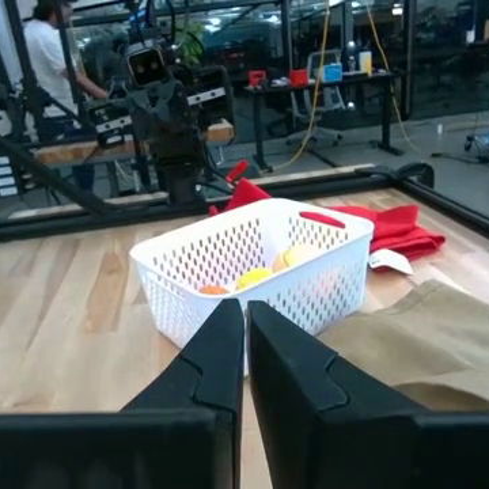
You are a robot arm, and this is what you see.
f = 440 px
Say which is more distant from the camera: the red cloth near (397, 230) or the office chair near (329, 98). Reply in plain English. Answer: In this photo, of the red cloth near (397, 230) and the office chair near (329, 98), the more distant one is the office chair.
